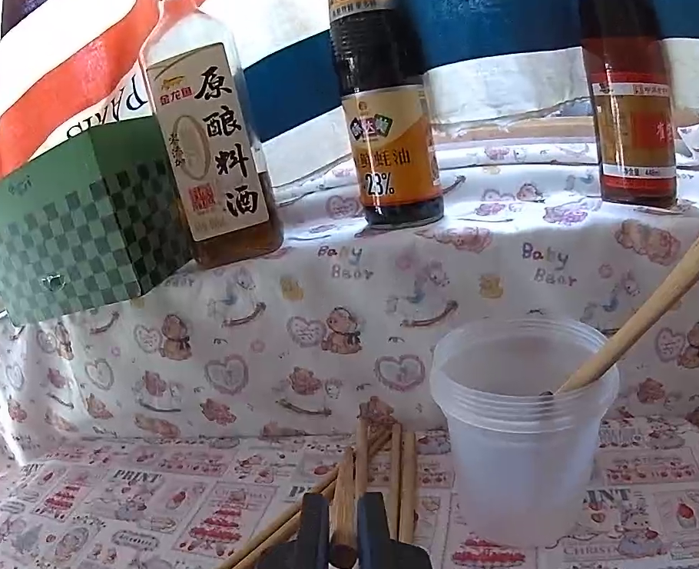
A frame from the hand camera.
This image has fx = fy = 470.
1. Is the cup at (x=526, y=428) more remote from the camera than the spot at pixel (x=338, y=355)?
No
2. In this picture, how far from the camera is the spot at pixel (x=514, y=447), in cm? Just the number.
19.4
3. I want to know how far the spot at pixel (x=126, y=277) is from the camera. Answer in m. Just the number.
0.322
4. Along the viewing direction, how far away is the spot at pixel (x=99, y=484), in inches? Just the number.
13.6
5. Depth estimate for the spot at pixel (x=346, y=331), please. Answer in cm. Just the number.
33.1
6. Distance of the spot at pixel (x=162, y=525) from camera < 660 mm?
Yes
